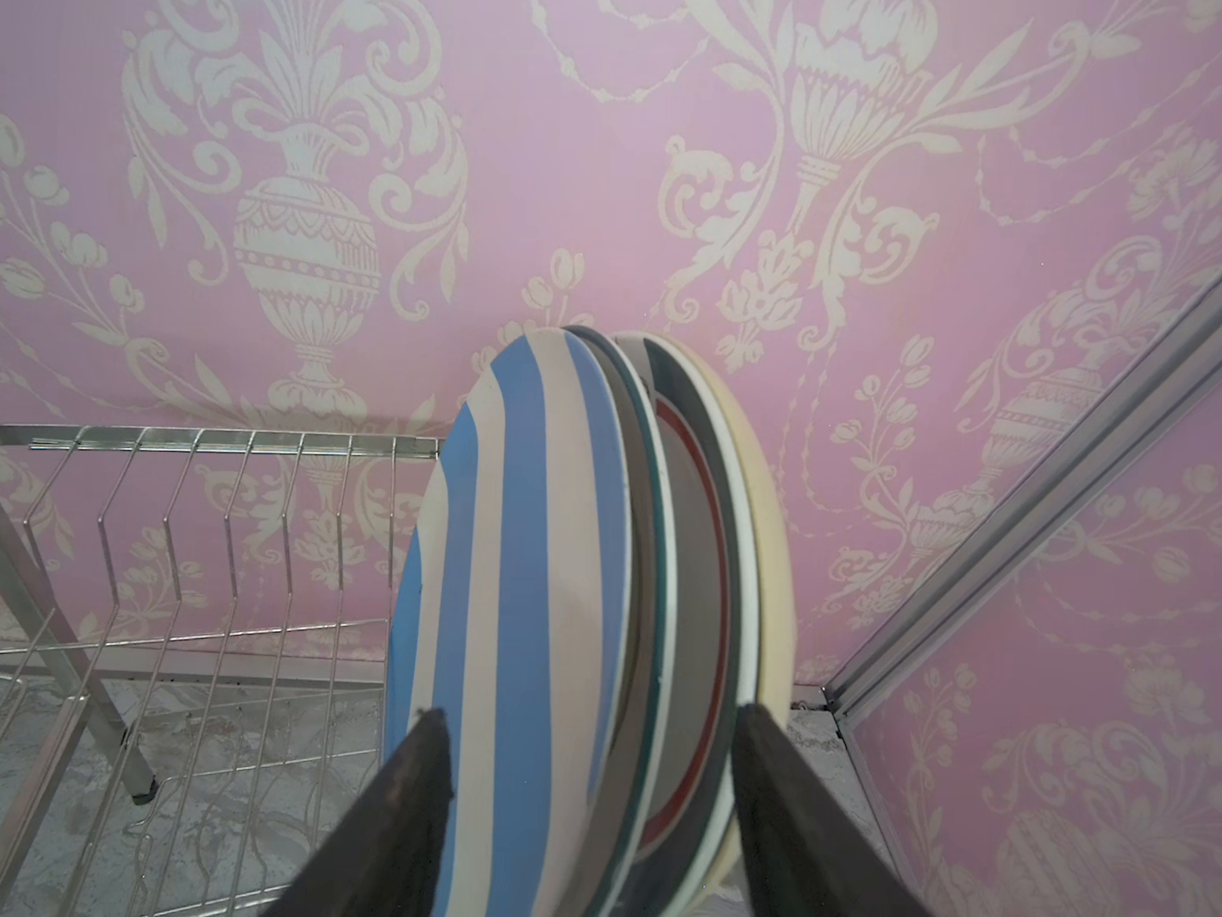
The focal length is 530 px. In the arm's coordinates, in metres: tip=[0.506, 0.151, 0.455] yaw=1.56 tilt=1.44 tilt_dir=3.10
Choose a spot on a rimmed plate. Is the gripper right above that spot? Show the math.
Rimmed plate: pixel (713, 686)
Spot straight below the gripper: (524, 879)
Offset right in the picture ≈ 0.037 m
Offset up in the picture ≈ 0.024 m
Picture right, in the arm's axes = (cos(yaw), sin(yaw)) = (cos(1.56), sin(1.56)) = (0.011, 1.000)
Picture up, in the arm's axes = (-sin(yaw), cos(yaw)) = (-1.000, 0.011)
Move = offset right × picture right + offset up × picture up = 0.037 × (0.011, 1.000) + 0.024 × (-1.000, 0.011) = (-0.024, 0.037) m
New position = tip + move = (0.506, 0.151) + (-0.024, 0.037) = (0.482, 0.188) m
Length of the move = √((-0.024)² + 0.037²) = 0.044 m
Lined up (within 0.02 m)? 0.044 ≥ 0.02, so no
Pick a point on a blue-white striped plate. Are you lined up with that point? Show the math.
Blue-white striped plate: pixel (509, 627)
Spot straight below the gripper: (524, 879)
Offset right in the picture ≈ -0.012 m
Offset up in the picture ≈ 0.056 m
Picture right, in the arm's axes = (cos(yaw), sin(yaw)) = (cos(1.56), sin(1.56)) = (0.011, 1.000)
Picture up, in the arm's axes = (-sin(yaw), cos(yaw)) = (-1.000, 0.011)
Move = offset right × picture right + offset up × picture up = -0.012 × (0.011, 1.000) + 0.056 × (-1.000, 0.011) = (-0.056, -0.011) m
New position = tip + move = (0.506, 0.151) + (-0.056, -0.011) = (0.450, 0.140) m
Length of the move = √((-0.056)² + (-0.011)²) = 0.057 m
Lined up (within 0.02 m)? 0.057 ≥ 0.02, so no
